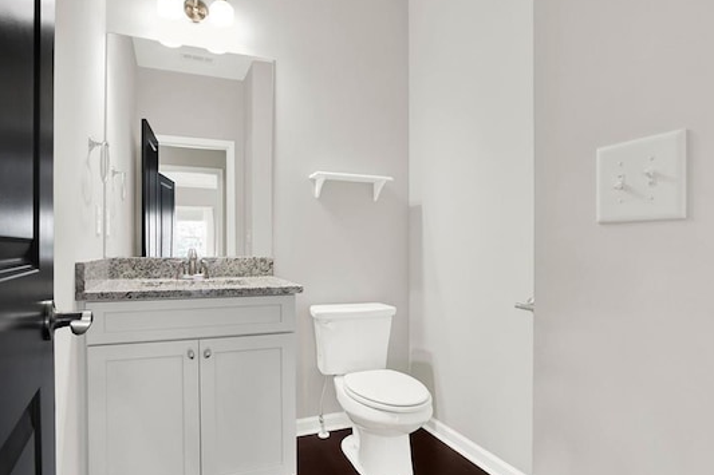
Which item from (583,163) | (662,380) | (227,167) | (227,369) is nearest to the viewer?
(662,380)

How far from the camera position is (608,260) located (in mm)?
662

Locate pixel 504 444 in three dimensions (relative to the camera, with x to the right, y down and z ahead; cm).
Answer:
(65, 93, 198)

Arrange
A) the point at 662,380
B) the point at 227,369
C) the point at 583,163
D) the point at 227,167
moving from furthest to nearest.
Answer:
the point at 227,167, the point at 227,369, the point at 583,163, the point at 662,380

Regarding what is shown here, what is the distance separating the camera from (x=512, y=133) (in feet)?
6.35

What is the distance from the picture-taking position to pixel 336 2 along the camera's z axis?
2.54 metres

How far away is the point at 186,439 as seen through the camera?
1.69 metres

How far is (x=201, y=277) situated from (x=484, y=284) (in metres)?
1.38

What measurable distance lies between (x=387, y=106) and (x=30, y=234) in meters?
2.33

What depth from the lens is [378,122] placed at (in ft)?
8.67

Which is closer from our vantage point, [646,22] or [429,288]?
[646,22]

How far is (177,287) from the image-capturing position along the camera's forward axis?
5.94 ft

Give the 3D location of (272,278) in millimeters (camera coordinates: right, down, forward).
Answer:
(-438, 215, 2221)

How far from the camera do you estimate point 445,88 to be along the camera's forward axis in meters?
2.39

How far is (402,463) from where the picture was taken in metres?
1.95

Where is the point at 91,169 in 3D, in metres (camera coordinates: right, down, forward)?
(-1.04, -0.27, 1.65)

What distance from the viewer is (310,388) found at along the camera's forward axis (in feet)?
7.98

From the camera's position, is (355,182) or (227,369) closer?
(227,369)

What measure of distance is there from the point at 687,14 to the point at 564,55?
0.64 feet

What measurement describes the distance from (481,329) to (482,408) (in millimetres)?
374

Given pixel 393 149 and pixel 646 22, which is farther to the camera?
pixel 393 149

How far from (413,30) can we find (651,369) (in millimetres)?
2541

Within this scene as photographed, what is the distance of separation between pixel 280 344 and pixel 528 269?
1088mm
